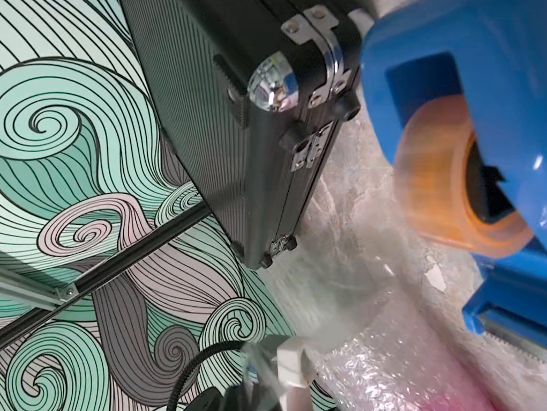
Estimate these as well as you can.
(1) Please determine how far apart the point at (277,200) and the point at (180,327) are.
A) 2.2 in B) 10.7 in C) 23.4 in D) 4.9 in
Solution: C)
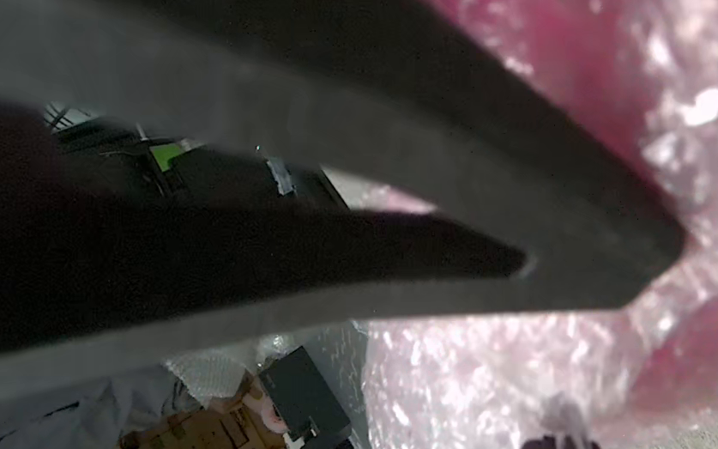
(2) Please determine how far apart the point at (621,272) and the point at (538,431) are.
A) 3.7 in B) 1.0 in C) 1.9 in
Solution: C)
